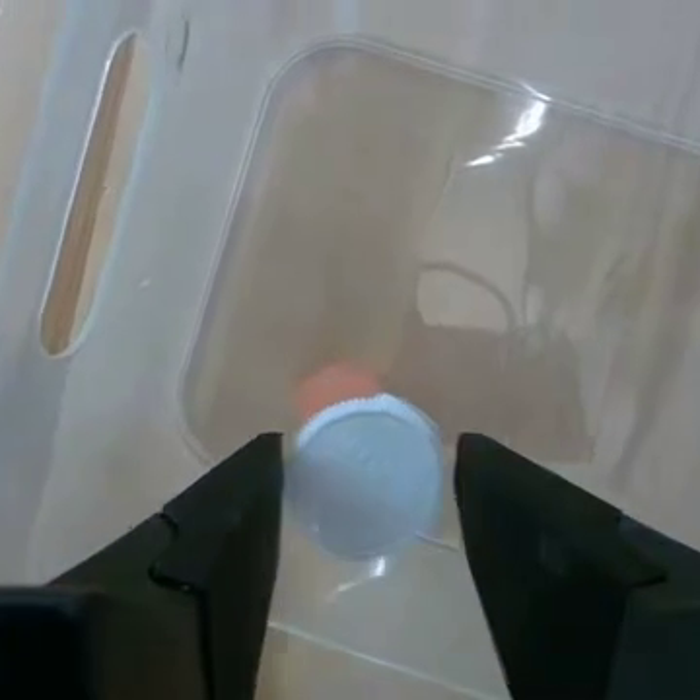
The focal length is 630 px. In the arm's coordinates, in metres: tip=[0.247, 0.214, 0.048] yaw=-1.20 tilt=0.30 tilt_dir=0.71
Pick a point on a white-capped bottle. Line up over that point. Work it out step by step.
White-capped bottle: pixel (362, 463)
Spot straight below the gripper: (381, 464)
Error right in the picture ≈ -0.003 m
Error up in the picture ≈ 0.001 m
Picture right, in the arm's axes = (cos(yaw), sin(yaw)) = (cos(-1.20), sin(-1.20)) = (0.362, -0.932)
Picture up, in the arm's axes = (-sin(yaw), cos(yaw)) = (0.932, 0.362)
Move = error right × picture right + error up × picture up = -0.003 × (0.362, -0.932) + 0.001 × (0.932, 0.362) = (0.000, 0.003) m
New position = tip + move = (0.247, 0.214) + (0.000, 0.003) = (0.247, 0.217) m
Distance to move = √(0.000² + 0.003²) = 0.003 m
Lined up to begin with (within 0.02 m)? 0.003 < 0.02, so yes
